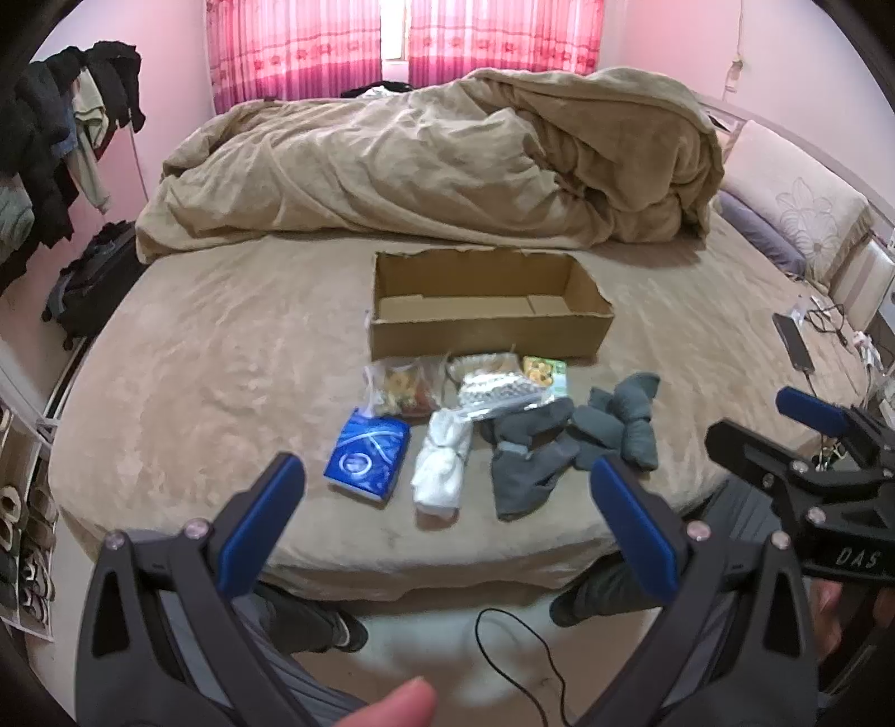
In this photo, which way must the blue tissue pack at pixel column 367, row 456 travel vertically to reach the empty open cardboard box at pixel column 490, row 305: up or down?
A) up
B) down
Answer: A) up
Toward the white sock roll in the image: is the empty open cardboard box at pixel column 490, row 305 moved up or down?
A) up
B) down
Answer: B) down
in the image, relative to the blue tissue pack at pixel column 367, row 456, is the green card pack at pixel column 546, row 374 left or right?
A) left
B) right
Answer: B) right
Does the blue tissue pack at pixel column 367, row 456 have a width below 2.5cm?
A) Yes
B) No
Answer: B) No
Does moving the empty open cardboard box at pixel column 490, row 305 to where the blue tissue pack at pixel column 367, row 456 is mean moving it farther from the camera or closer to the camera?
A) closer
B) farther
Answer: A) closer
Benchmarked against the white sock roll, is the empty open cardboard box at pixel column 490, row 305 farther or closer from the viewer's standpoint?
A) closer
B) farther
Answer: B) farther
